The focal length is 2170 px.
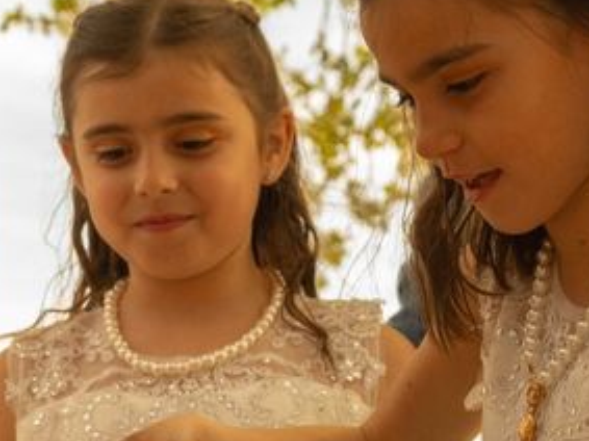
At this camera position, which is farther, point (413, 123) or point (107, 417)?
point (107, 417)

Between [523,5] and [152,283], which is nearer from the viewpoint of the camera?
[523,5]

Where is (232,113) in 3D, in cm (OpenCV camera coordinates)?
(-9, -15, 304)

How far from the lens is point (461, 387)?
243cm

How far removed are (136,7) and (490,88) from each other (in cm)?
110

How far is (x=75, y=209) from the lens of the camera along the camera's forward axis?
3.30 m

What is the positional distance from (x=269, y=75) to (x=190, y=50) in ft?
0.53

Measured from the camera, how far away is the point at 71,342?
307 cm

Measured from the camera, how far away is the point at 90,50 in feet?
10.1

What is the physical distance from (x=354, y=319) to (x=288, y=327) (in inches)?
3.7

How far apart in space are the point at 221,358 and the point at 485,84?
3.06ft

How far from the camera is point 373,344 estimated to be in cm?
303

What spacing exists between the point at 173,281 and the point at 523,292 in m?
0.82

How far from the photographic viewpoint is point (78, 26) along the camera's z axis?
126 inches

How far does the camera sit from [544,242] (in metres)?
2.34

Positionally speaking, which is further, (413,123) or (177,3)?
(177,3)

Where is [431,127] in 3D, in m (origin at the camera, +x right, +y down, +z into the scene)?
(0.13, -0.09, 2.13)

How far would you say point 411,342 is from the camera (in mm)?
3130

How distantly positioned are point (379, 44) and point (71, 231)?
3.99 ft

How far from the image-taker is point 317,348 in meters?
3.01

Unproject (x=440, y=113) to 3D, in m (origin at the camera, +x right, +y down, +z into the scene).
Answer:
(0.14, -0.11, 2.14)
